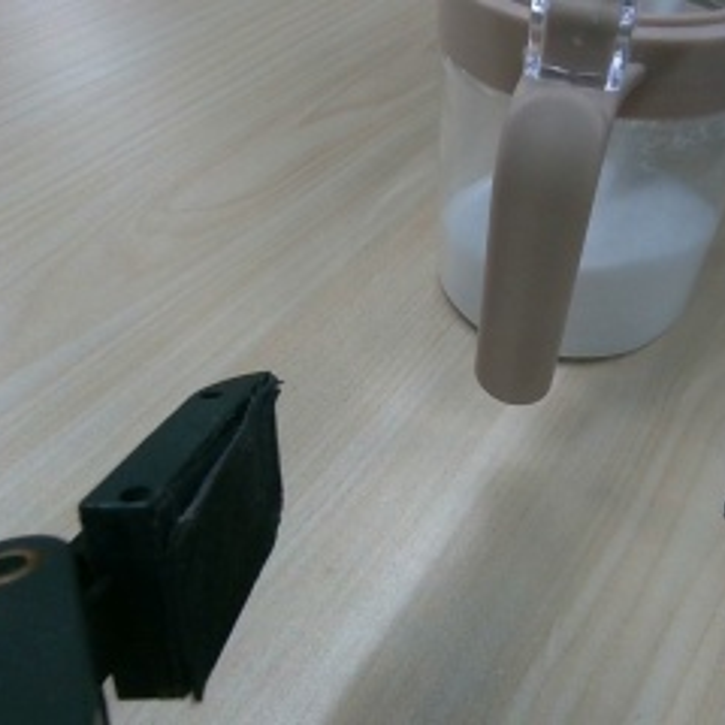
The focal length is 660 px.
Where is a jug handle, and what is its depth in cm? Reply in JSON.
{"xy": [557, 128], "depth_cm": 11.0}
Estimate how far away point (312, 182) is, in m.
0.24
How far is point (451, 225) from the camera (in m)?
0.18
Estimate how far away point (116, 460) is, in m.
0.17
